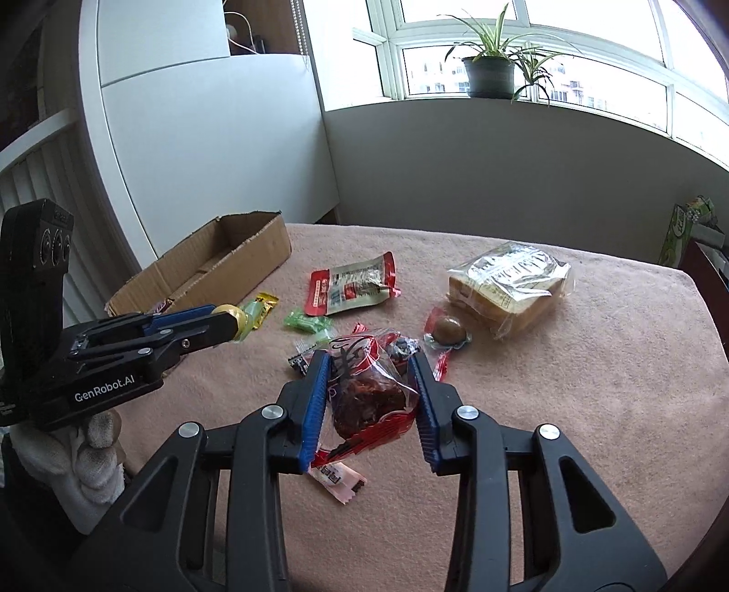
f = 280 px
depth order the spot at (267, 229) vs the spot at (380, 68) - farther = The spot at (380, 68)
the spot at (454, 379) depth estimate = 198 millimeters
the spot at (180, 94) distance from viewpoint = 342 millimeters
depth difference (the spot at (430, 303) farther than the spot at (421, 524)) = 155 millimeters
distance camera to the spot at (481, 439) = 63 millimeters
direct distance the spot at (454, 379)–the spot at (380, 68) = 1500 millimeters
